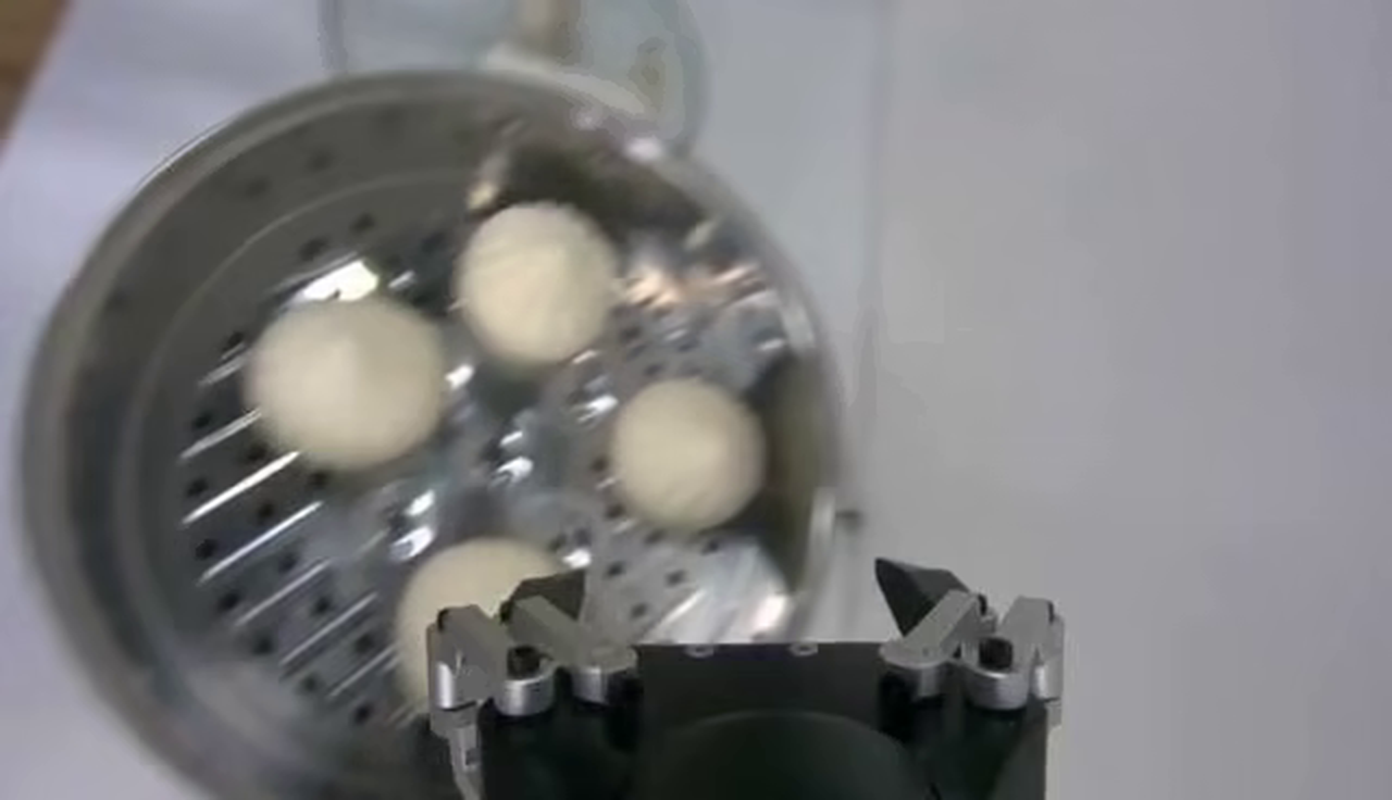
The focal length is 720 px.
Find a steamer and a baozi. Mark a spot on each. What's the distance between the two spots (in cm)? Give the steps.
Steamer: at (138, 279), depth ≈ 25.7 cm
Baozi: at (686, 451), depth ≈ 32.4 cm
Gap across the image ≈ 20.8 cm
Depth gap = 32.4 - 25.7 = 6.7 cm
Straight-line distance = √(gap across the image² + depth gap²) = √(20.8² + 6.7²) = 21.9 cm
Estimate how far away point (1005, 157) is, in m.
0.522
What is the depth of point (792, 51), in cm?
65.6
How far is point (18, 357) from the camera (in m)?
0.399
